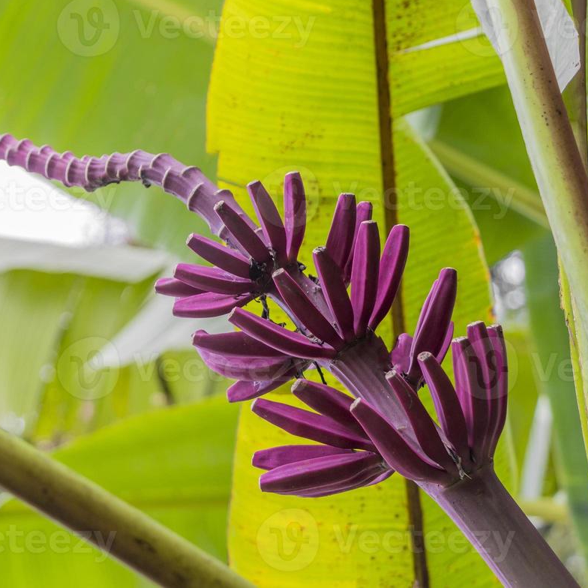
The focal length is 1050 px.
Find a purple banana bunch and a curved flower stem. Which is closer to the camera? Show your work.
Purple banana bunch: at (299, 294), depth: about 71.2 cm
Curved flower stem: at (96, 168), depth: about 79.7 cm
Compare the depths: 71.2 < 79.7
Answer: purple banana bunch
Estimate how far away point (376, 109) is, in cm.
122.2
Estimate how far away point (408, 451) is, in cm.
66.8
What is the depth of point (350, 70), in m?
1.221
